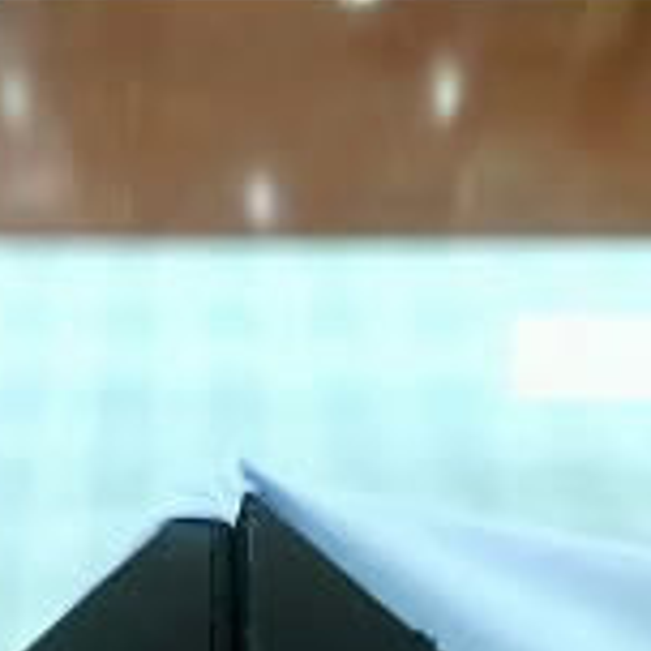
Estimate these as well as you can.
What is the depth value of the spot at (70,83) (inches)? approximately 34.6 in
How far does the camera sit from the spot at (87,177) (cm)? approximately 80.3 cm
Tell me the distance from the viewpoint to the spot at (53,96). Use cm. approximately 86.6 cm
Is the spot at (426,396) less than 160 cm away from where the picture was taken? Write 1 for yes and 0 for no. 1
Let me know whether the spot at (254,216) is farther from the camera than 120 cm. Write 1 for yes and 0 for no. 0
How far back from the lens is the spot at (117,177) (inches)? approximately 31.7 in
